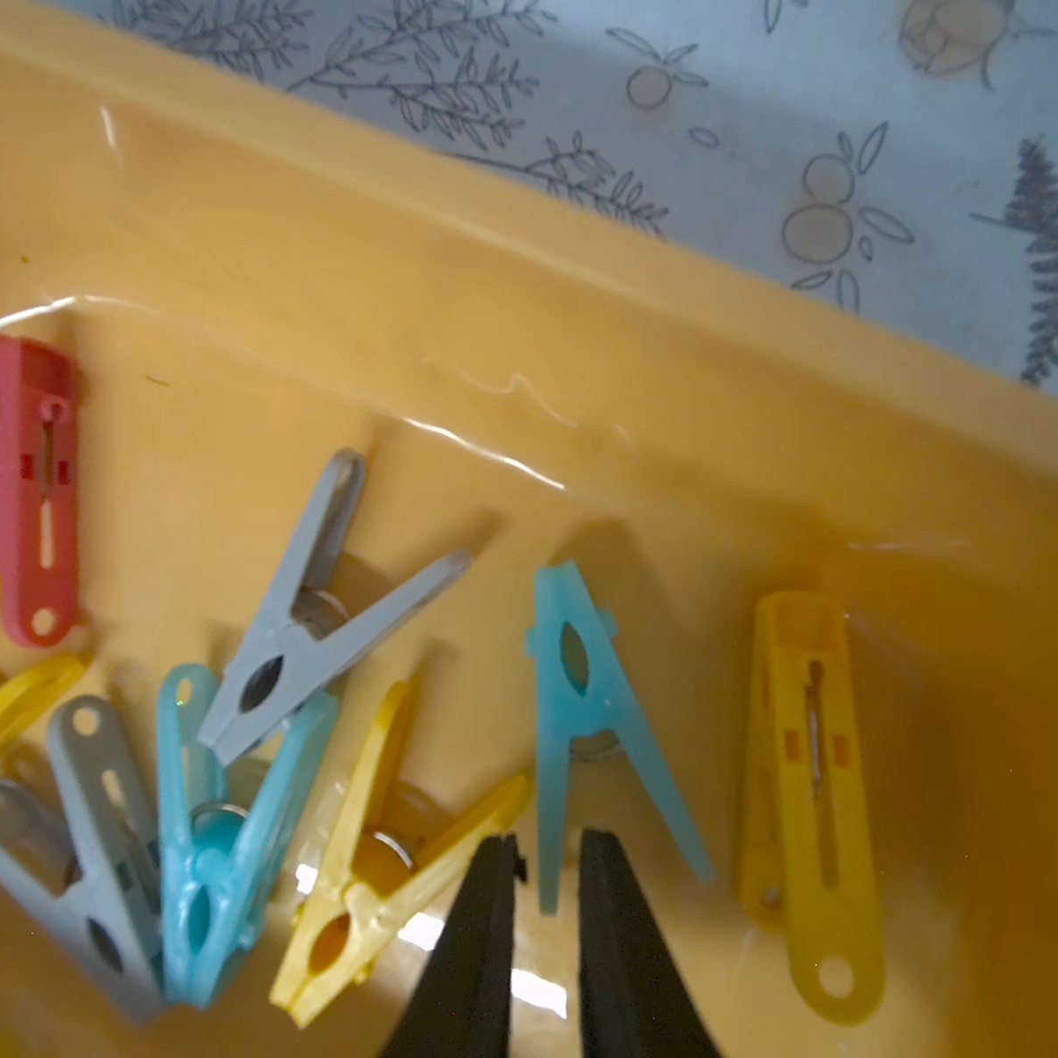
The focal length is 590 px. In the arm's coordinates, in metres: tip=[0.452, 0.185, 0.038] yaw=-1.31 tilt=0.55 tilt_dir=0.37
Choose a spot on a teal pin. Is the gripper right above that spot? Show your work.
Teal pin: pixel (577, 726)
Where the gripper would land: (549, 867)
Gap right in the picture ≈ 0.004 m
Gap up in the picture ≈ 0.020 m
Picture right, in the arm's axes = (cos(yaw), sin(yaw)) = (cos(-1.31), sin(-1.31)) = (0.258, -0.966)
Picture up, in the arm's axes = (-sin(yaw), cos(yaw)) = (0.966, 0.258)
Move = gap right × picture right + gap up × picture up = 0.004 × (0.258, -0.966) + 0.020 × (0.966, 0.258) = (0.020, 0.001) m
New position = tip + move = (0.452, 0.185) + (0.020, 0.001) = (0.472, 0.186) m
Distance to move = √(0.020² + 0.001²) = 0.02002 m
Lined up (within 0.02 m)? 0.02002 ≥ 0.02, so no
